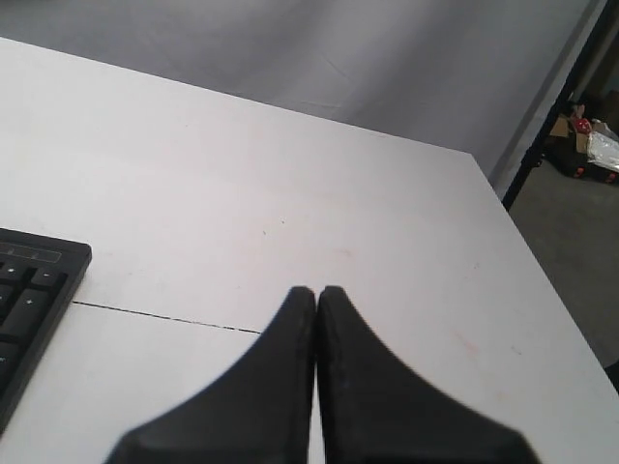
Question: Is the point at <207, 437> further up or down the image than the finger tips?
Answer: In the image, the point at <207, 437> appears further down.

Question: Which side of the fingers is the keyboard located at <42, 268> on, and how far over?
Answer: Approximately 165 millimeters left.

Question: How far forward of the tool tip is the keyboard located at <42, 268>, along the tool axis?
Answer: Approximately 169 millimeters.

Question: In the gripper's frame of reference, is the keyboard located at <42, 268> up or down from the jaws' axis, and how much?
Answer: It's 63 millimeters down in the gripper's frame.

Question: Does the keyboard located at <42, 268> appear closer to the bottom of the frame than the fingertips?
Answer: No.

